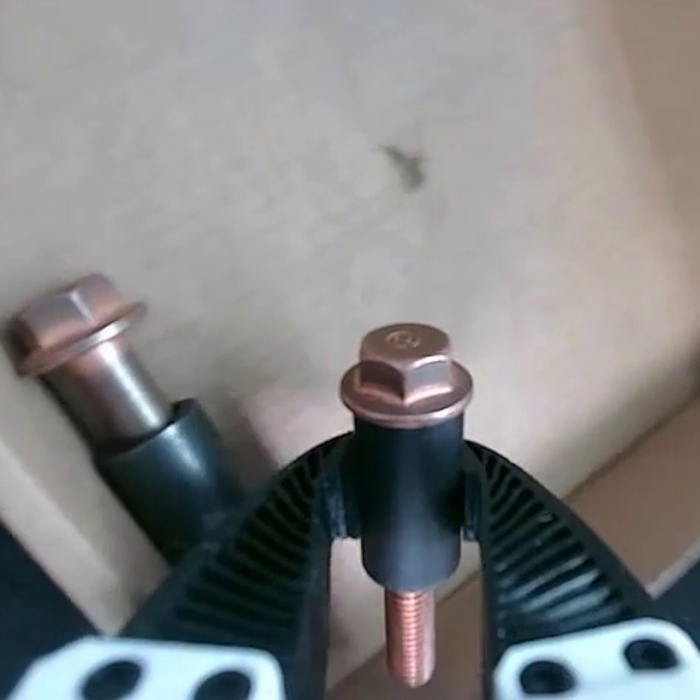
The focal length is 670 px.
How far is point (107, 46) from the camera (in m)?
0.13
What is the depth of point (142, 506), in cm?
12.4
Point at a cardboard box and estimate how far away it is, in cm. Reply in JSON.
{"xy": [588, 181], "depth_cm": 18.8}
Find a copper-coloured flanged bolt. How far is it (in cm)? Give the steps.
Position in the image: (68, 330)
Edge pixels: (68, 286), (108, 443)
Span in the image = √((108 - 68)² + (443 - 286)²) = 162 px
Real span ≈ 2.9 cm
Distance from the camera = focal length · real span / span in the image = 670 · 2.9 / 162 = 12.0 cm
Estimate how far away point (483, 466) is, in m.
0.12
